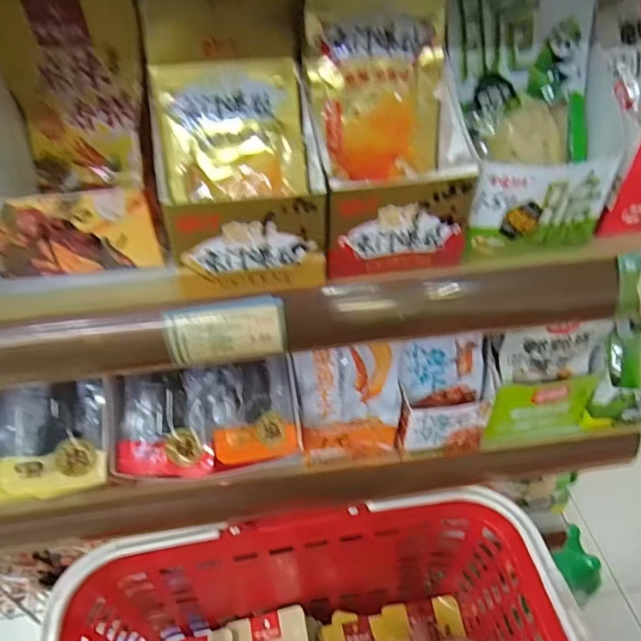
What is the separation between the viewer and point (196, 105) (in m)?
0.31

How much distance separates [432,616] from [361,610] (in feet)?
0.28

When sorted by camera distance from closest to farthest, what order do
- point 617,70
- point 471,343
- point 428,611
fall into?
point 617,70
point 471,343
point 428,611

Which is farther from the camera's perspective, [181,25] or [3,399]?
[3,399]

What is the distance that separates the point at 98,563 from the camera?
1.466ft

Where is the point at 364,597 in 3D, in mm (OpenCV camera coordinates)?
(54, 336, 610)

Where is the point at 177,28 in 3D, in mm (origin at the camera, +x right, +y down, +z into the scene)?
(-77, -155, 311)

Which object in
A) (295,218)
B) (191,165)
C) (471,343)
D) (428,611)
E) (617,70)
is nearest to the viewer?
(295,218)

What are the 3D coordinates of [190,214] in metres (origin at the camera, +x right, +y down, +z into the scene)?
(-0.065, -0.052, 0.277)

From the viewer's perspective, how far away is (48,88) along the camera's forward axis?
0.37 metres

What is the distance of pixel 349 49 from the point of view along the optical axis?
12.21 inches

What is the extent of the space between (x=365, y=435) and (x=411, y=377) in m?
0.06

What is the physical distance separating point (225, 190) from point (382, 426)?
22.9cm

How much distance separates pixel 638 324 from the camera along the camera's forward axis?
1.490 feet

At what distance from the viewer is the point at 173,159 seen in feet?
1.05

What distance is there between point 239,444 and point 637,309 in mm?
286

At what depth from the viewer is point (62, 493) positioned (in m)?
0.38

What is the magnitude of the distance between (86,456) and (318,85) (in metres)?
0.29

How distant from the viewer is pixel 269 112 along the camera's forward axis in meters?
0.32

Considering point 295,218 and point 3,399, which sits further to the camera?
point 3,399

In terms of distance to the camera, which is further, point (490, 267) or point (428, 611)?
point (428, 611)

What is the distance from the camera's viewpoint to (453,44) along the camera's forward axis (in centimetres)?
32.5

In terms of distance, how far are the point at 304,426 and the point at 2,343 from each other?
214mm
